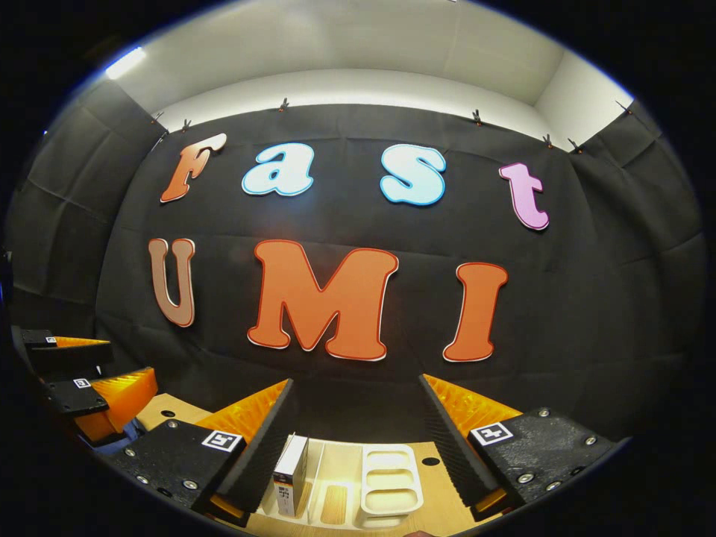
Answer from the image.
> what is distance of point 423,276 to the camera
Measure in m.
0.578 m or so.
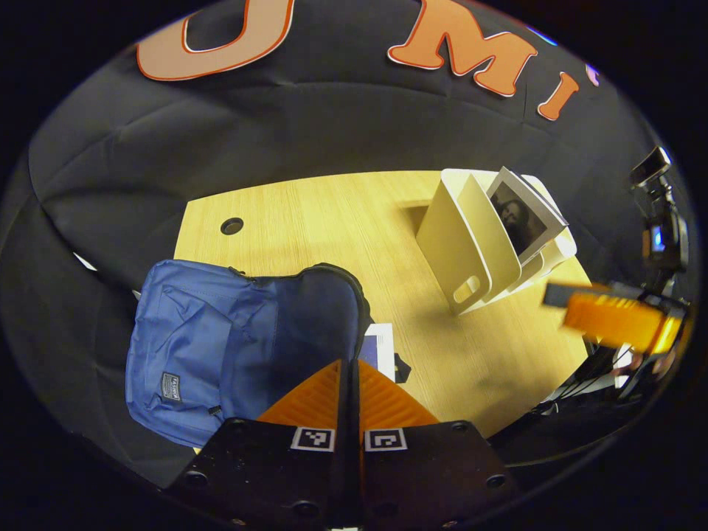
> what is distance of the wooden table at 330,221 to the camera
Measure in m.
0.527 m or so.
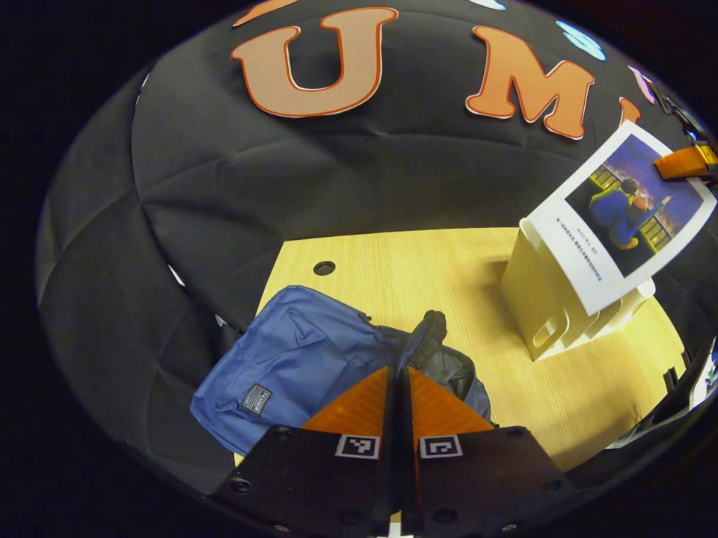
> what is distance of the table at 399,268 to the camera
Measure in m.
0.563 m or so.
